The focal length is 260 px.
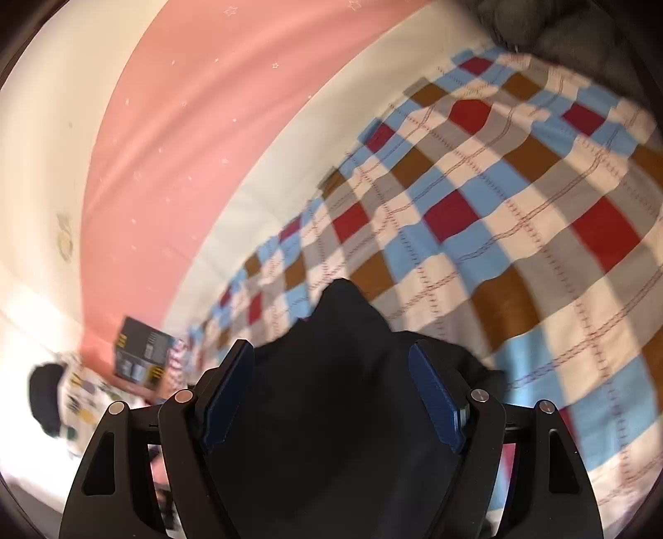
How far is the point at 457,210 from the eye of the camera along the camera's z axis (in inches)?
11.75

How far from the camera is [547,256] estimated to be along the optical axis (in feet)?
0.61

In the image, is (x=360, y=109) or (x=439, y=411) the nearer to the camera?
(x=439, y=411)

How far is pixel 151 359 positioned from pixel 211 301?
42.2cm

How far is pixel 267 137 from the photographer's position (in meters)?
0.48

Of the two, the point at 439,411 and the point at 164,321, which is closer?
the point at 439,411

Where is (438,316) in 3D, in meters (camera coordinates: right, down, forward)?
(0.120, 0.042, 0.265)

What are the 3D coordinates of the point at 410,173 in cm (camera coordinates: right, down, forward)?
(13.6, -17.9, 39.3)

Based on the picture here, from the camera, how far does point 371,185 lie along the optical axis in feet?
1.50

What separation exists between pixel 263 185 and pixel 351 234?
27.4 centimetres

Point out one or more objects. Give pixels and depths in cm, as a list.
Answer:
- dark box (141, 353): 81.4 cm

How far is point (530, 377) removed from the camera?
0.16m

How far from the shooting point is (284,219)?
0.64 metres

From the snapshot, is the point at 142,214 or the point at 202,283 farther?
the point at 202,283

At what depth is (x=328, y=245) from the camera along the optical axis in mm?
476

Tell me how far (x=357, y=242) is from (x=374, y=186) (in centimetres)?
11.8

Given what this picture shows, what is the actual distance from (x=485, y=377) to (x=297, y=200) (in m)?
0.56

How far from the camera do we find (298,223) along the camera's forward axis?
1.955ft
